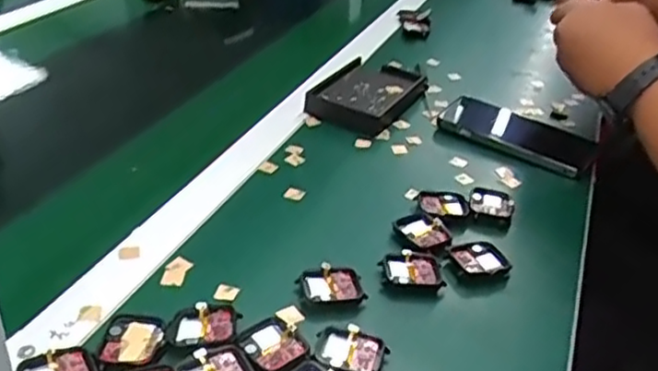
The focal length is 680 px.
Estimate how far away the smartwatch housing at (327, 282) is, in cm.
49.6
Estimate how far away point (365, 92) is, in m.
0.764
